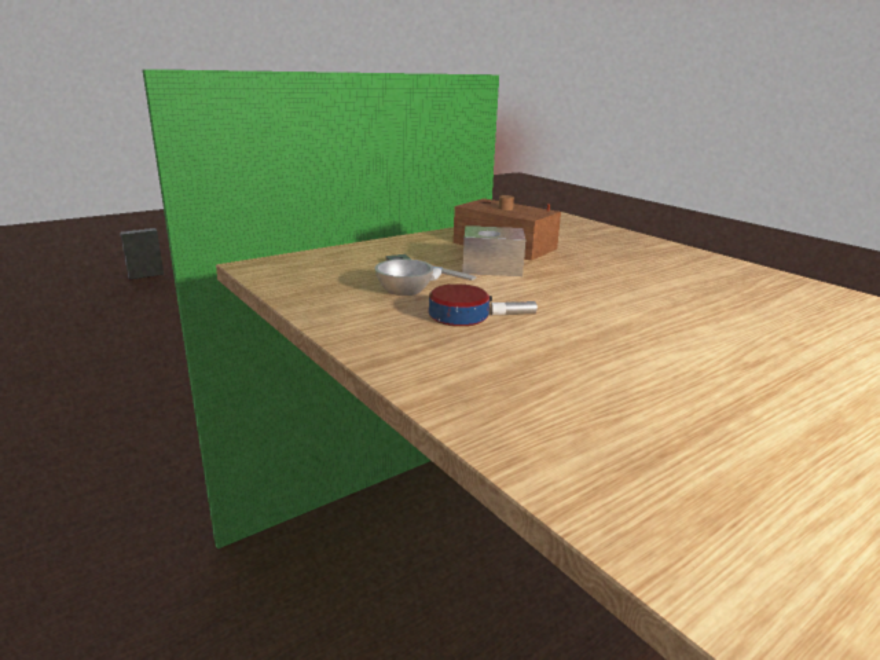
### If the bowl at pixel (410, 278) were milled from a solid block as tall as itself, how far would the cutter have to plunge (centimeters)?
3

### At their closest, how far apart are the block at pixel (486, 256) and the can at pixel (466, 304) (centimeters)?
15

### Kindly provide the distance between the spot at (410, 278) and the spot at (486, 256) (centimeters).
18

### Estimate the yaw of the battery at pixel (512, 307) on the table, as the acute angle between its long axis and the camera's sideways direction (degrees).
9

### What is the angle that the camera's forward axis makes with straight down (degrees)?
66

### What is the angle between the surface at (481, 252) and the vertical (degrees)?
0

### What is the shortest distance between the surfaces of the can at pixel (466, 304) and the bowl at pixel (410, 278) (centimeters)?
4

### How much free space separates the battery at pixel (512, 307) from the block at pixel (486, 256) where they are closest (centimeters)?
16

